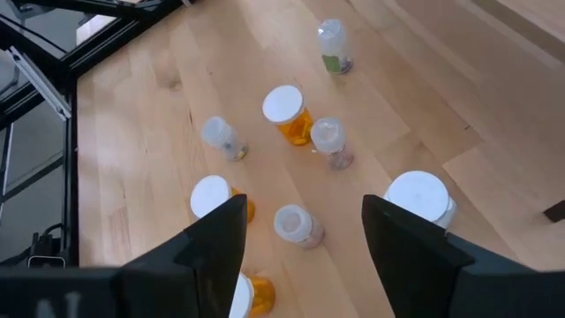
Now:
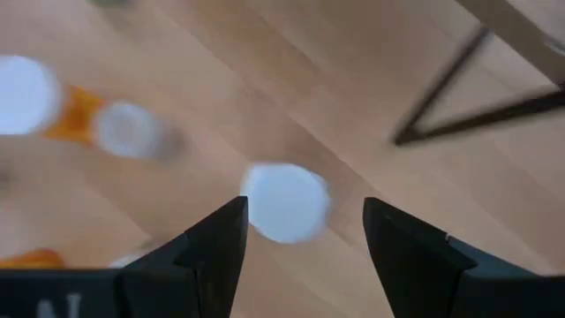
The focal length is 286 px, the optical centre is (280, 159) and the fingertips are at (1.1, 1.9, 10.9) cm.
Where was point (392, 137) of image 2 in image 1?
[547, 211]
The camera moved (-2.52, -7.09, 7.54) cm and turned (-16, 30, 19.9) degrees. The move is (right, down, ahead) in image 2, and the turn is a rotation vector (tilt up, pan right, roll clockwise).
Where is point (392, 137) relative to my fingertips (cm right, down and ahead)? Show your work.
In image 1: (547, 211)
Lens distortion: small
With the camera's turn undone = (547, 211) rotated by (16, -30, -19.9) degrees = (340, 77)
Shift in y = 77 - 137 = -60 px
Pixels from centre = 77 - 159 = -82 px
Depth = (focal length * move down - pixels from centre * move ahead) / shift = (286 * (-7.09) - (-82) * 7.54) / (-60) = (-2027.74 - (-618.28)) / (-60) = -1409.46 / (-60) = 23.5 cm
Right of the camera = (x - centre x) * depth / focal length = (392 - 280) * 23.5 / 286 = 9.2 cm
Down from the camera = (y - centre y) * depth / focal length = (137 - 159) * 23.5 / 286 = -1.8 cm
From the fingertips = (right, down, depth) - fingertips = (9.2, -1.8, 23.5) - (1.1, 1.9, 10.9) = (8.1, -3.7, 12.6) cm
Would the fingertips close on that exact spot? no
